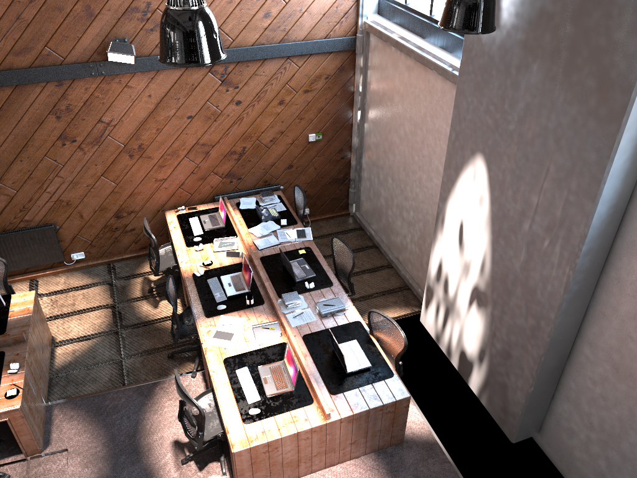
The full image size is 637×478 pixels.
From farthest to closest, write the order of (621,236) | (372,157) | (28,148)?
(372,157)
(28,148)
(621,236)

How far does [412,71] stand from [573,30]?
2.90m

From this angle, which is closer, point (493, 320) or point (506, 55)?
point (506, 55)

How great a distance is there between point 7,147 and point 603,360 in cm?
688

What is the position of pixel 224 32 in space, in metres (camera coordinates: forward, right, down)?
(6.94, -1.19, -2.59)

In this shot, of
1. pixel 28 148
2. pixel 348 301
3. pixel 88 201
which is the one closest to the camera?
pixel 348 301

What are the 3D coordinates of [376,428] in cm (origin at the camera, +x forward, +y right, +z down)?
(535, 56, 184)

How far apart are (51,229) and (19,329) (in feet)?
6.26

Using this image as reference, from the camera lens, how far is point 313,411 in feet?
16.7

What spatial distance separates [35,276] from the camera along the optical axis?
7773 mm

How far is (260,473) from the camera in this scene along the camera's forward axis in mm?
5064

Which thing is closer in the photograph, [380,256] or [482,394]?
[482,394]

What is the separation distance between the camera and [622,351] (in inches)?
173

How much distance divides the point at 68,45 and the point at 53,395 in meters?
3.99

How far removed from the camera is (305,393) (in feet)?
17.3

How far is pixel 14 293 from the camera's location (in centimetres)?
679

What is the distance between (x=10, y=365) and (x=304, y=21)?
5.29m

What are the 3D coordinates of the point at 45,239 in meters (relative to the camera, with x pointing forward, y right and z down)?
(7.50, -3.71, 0.01)

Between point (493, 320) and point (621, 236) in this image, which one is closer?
point (621, 236)

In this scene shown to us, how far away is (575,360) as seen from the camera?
4.91 metres

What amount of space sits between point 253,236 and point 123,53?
2.72 meters

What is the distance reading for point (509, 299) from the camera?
5.11 metres

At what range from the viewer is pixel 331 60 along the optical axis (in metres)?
7.65
